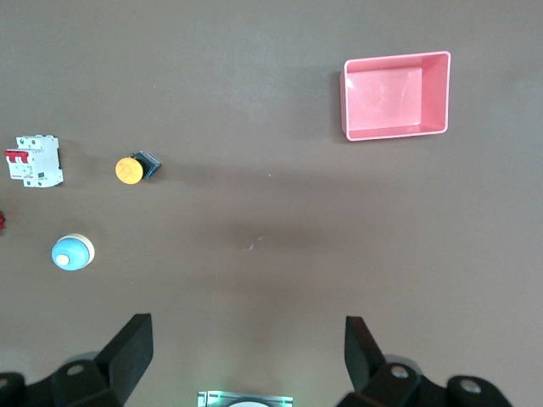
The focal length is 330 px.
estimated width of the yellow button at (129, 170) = 3.8 centimetres
